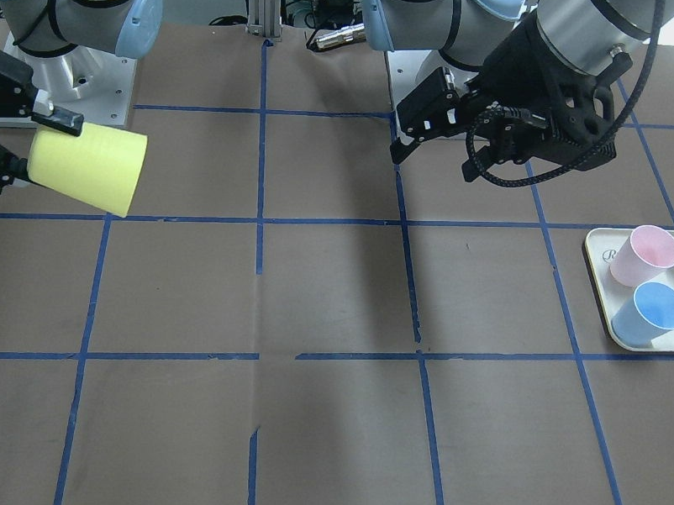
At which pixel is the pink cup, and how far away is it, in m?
(647, 249), 0.922 m
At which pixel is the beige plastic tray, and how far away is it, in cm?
(650, 299), 87.3 cm
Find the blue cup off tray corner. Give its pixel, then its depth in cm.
(655, 309), 87.5 cm
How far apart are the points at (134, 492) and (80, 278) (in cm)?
33.7
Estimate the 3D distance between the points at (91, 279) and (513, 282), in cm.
66.4
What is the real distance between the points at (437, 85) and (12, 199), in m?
0.768
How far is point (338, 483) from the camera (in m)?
0.768
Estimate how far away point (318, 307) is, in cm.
89.8
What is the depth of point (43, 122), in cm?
47.5
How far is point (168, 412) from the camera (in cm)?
80.4
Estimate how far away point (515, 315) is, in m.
0.902
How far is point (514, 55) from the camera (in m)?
0.456
